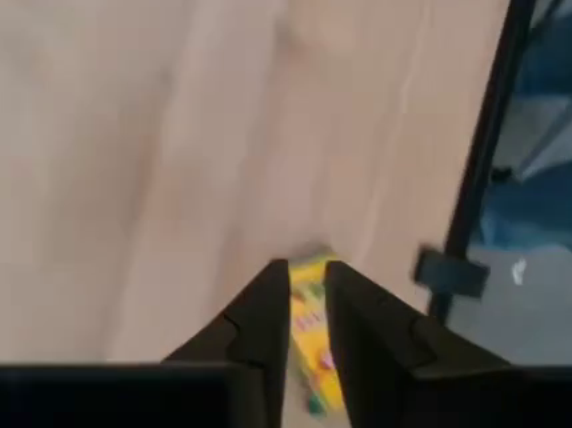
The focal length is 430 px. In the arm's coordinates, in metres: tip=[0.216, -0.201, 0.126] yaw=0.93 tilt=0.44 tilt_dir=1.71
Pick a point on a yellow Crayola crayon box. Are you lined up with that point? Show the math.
Yellow Crayola crayon box: pixel (310, 330)
Spot straight below the gripper: (211, 233)
Error right in the picture ≈ 0.055 m
Error up in the picture ≈ -0.057 m
Picture right, in the arm's axes = (cos(yaw), sin(yaw)) = (cos(0.93), sin(0.93)) = (0.598, 0.802)
Picture up, in the arm's axes = (-sin(yaw), cos(yaw)) = (-0.802, 0.598)
Move = error right × picture right + error up × picture up = 0.055 × (0.598, 0.802) + (-0.057) × (-0.802, 0.598) = (0.079, 0.010) m
Goal = tip + move = (0.216, -0.201) + (0.079, 0.010) = (0.295, -0.191) m
Length of the move = √(0.079² + 0.010²) = 0.080 m
Lined up (within 0.02 m)? 0.080 ≥ 0.02, so no
